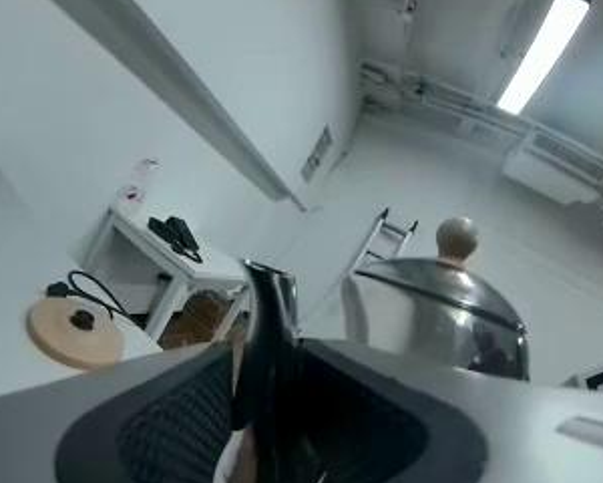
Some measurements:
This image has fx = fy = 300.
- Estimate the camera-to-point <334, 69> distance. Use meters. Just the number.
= 2.30
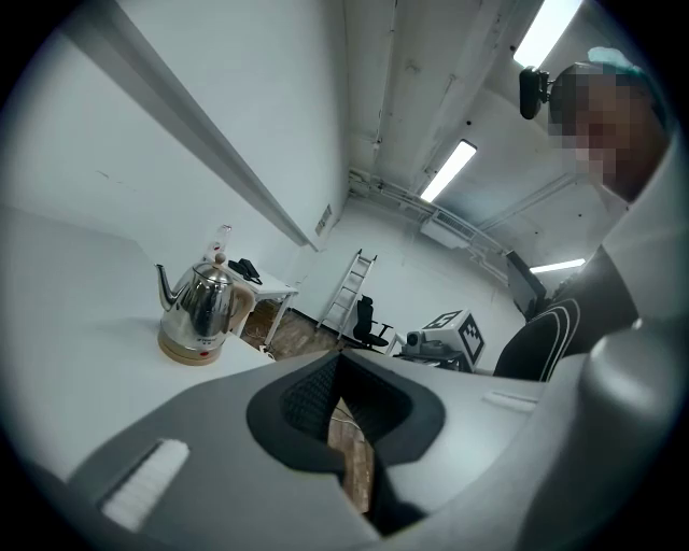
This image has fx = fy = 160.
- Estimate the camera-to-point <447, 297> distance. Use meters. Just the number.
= 3.30
